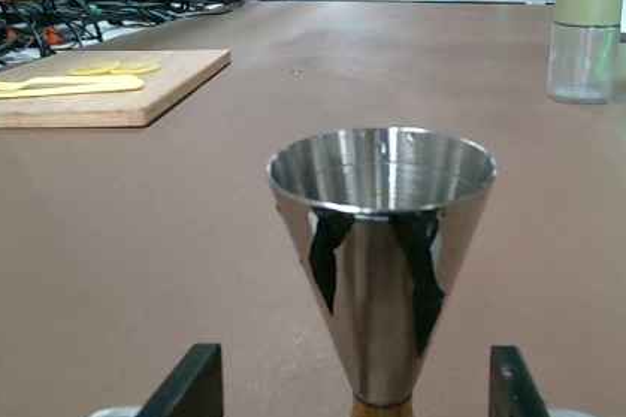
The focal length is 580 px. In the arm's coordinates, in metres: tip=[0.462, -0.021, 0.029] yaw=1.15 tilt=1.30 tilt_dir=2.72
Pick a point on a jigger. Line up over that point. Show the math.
Jigger: at (350, 233)
Spot straight below the gripper: (357, 365)
Error right in the image: about 0.004 m
Error up in the image: about -0.042 m (measured parallel to the ground, though from here the point appears above the landing spot)
Image right, in the arm's axes = (cos(yaw), sin(yaw)) = (cos(1.15), sin(1.15)) = (0.408, 0.913)
Image up, in the arm's axes = (-sin(yaw), cos(yaw)) = (-0.913, 0.408)
Move = error right * image right + error up * image up = 0.004 * (0.408, 0.913) + (-0.042) * (-0.913, 0.408) = (0.040, -0.013) m
Target = tip + move = (0.462, -0.021) + (0.040, -0.013) = (0.502, -0.034) m
Distance to move = sqrt(0.040^2 + (-0.013)^2) = 0.042 m
Lined up already (within 0.02 m)? 0.042 >= 0.02, so no
